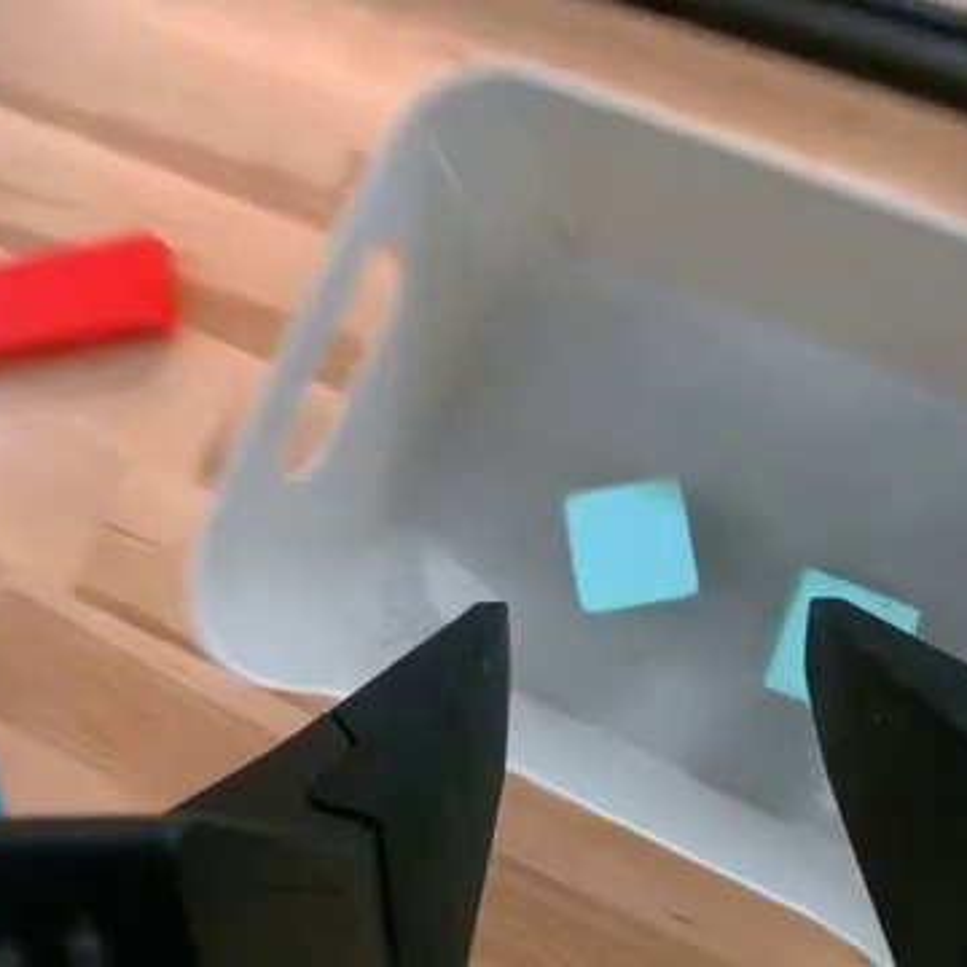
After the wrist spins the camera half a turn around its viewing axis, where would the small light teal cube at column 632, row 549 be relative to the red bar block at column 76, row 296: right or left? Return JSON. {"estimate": "left"}
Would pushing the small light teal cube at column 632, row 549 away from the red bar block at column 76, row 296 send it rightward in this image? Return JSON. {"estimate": "yes"}
